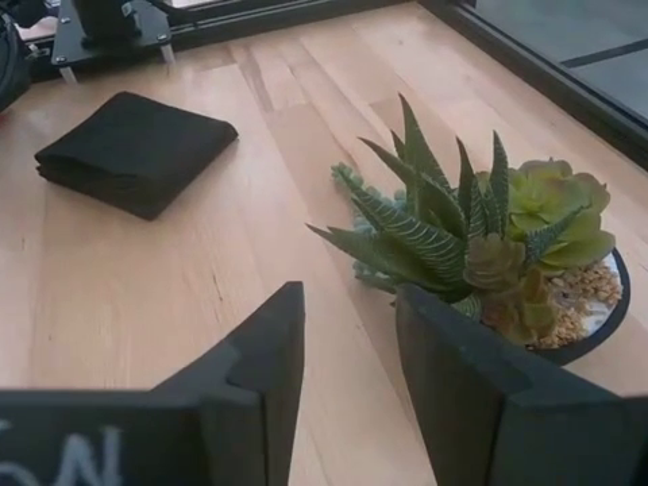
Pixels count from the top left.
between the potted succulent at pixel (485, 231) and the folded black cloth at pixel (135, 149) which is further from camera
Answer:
folded black cloth
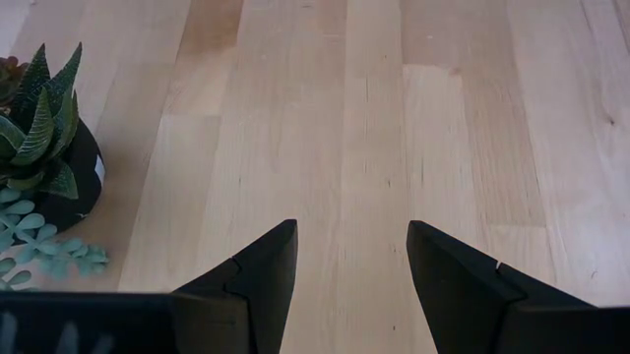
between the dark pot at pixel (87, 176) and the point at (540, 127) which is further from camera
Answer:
point at (540, 127)
